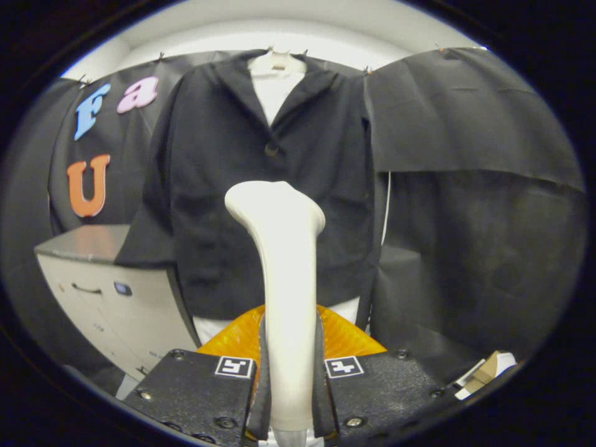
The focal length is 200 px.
The cream plastic garment steamer seen at <287, 273> appears at a camera distance of 0.12 m.
As far as I can tell, the black hanging jacket seen at <214, 186> is 0.27 m from the camera.
Of point <141, 233> and point <148, 115>, the more remote from the camera is point <148, 115>.
In the comparison between point <353, 338> and point <173, 280>, the closer to the camera is point <353, 338>.
From where the picture was taken, point <244, 176> is about 0.29 m away.
Measured point to point, the cream plastic garment steamer seen at <287, 273> and the black hanging jacket seen at <214, 186> are 0.22 m apart.
From where the picture was taken, point <360, 287> is about 0.36 m away.
